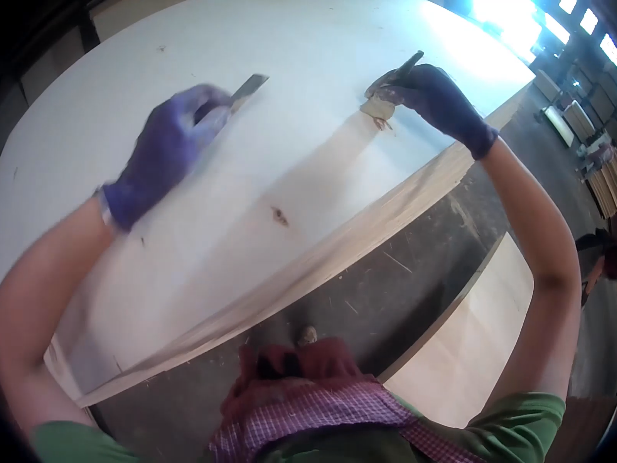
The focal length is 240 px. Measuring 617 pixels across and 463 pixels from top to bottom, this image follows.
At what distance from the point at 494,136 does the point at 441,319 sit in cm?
131.0

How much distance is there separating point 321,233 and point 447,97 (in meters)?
0.20

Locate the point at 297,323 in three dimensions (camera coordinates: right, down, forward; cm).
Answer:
(-6.8, 55.3, 135.4)

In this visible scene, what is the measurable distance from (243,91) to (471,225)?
6.606ft

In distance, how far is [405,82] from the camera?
8.49 inches

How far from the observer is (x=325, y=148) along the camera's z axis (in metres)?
0.25

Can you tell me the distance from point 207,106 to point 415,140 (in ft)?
0.81

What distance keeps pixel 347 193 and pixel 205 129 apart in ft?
0.49

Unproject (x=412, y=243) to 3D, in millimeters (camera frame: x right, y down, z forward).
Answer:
(720, 84, 1542)

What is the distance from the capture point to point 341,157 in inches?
9.64

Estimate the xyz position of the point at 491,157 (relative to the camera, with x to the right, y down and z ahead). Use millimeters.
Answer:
(190, -75, 184)

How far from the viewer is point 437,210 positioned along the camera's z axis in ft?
5.44

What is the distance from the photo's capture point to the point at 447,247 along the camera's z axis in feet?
5.15

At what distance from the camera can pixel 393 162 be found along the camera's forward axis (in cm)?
24.6

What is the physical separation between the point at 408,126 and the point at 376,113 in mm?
52

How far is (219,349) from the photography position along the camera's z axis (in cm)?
123.1

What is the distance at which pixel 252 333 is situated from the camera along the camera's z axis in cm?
129.8

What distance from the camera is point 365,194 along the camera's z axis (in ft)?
0.76
